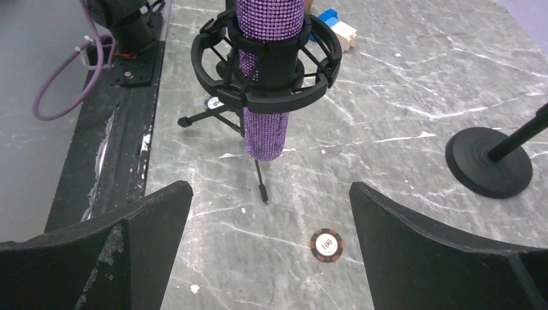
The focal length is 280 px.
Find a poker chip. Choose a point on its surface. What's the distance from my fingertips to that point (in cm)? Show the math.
Where the fingertips would meet: pixel (268, 189), depth ≈ 14.9 cm
Poker chip: pixel (326, 241), depth ≈ 34.5 cm
Ahead = object depth − fingertip depth = 34.5 − 14.9 = 19.6 cm
Right of the fingertips ≈ 6.4 cm
Down from the fingertips ≈ 9.0 cm
Distance = √(ahead² + right² + down²) = √(19.6² + 6.4² + 9.0²) = 22.5 cm
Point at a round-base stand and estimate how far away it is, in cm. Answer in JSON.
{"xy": [497, 180], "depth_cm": 37.0}
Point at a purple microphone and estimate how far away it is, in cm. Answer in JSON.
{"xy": [271, 19], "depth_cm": 15.7}
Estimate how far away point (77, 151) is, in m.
0.412
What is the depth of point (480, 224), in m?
0.356
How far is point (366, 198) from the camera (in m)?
0.124
